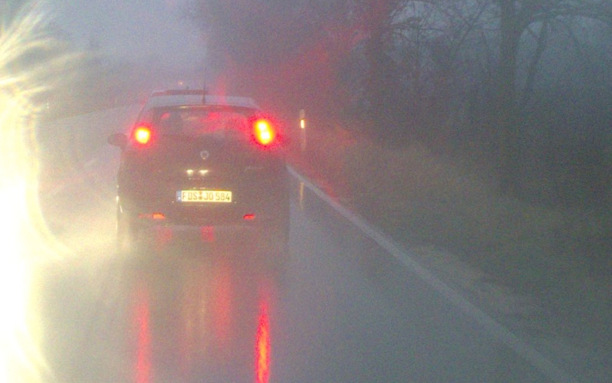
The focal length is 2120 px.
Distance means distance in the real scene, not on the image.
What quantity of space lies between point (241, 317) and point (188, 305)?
1.67 feet

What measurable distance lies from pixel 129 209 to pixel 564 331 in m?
6.52

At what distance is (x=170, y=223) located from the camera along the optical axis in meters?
19.2

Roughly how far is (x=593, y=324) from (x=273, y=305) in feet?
19.2

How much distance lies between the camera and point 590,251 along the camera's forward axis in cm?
1945

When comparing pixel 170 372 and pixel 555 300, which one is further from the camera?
pixel 170 372

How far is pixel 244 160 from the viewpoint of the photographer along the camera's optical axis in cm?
1919

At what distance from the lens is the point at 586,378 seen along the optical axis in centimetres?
1123

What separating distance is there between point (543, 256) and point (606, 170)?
13.5m

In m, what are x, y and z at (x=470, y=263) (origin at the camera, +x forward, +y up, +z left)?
(19.13, -0.64, -1.48)

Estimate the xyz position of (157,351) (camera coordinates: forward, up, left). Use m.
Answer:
(19.34, -1.45, 1.35)

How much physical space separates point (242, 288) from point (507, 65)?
1654cm

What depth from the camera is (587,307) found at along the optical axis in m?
15.7

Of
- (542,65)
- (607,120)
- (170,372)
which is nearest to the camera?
(170,372)

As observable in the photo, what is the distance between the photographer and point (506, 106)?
35.1 meters

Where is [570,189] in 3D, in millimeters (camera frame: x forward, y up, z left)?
(34370, 35, -4267)

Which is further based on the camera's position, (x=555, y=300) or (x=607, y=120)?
(x=607, y=120)

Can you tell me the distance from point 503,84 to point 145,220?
16.9 m

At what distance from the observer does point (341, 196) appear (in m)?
19.4

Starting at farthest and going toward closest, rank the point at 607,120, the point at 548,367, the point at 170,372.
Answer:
the point at 607,120 → the point at 170,372 → the point at 548,367

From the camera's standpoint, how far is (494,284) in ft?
55.9

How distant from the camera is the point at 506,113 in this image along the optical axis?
35.1 metres
